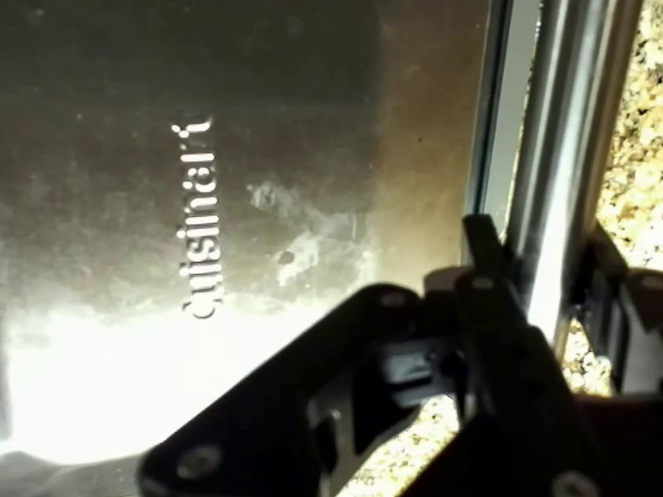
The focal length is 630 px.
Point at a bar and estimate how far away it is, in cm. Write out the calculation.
Location: (587, 69)
Opposite edges: (528, 110), (612, 128)
Apparent span = sqrt((612 - 528)^2 + (128 - 110)^2) = 86 px
Real span: about 1.9 cm
Distance = focal length * real span / apparent span = 630 * 1.9 / 86 = 13.9 cm
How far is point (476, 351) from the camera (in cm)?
10.0
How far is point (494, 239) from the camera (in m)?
0.153
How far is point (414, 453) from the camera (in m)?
0.509
